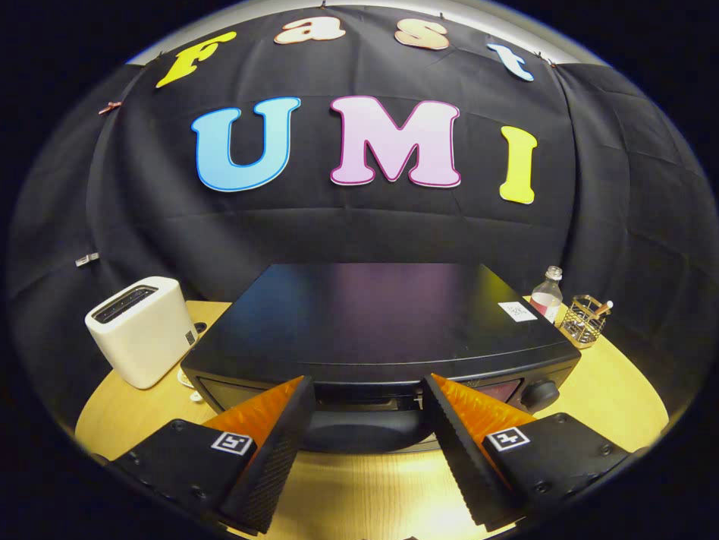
Question: Estimate the distance from the camera to the black boxy toaster oven seen at column 373, row 317.
Answer: 21.1 centimeters.

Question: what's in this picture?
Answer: A two-fingered gripper reaches toward a black boxy appliance on a wooden table, with a white toaster to the left and big colorful letters on a black curtain behind.

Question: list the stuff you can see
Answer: gripper fingers, black boxy appliance, white toaster, bottle, small wire holder, table, curtain, colored letters

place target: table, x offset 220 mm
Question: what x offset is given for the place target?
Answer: The x offset is 220 mm.

